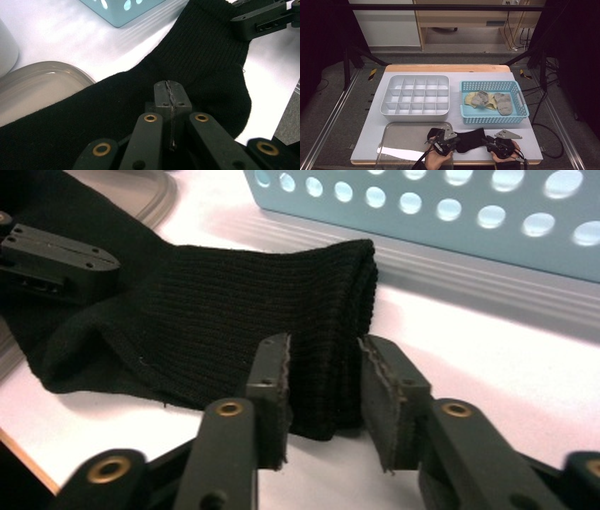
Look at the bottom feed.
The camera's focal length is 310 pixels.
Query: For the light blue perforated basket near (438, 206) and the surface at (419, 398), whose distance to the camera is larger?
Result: the light blue perforated basket near (438, 206)
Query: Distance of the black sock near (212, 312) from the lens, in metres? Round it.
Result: 0.12 metres
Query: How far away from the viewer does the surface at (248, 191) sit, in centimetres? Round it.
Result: 19 centimetres
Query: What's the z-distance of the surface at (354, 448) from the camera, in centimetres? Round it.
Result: 10 centimetres
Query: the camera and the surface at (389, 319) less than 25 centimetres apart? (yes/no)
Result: yes
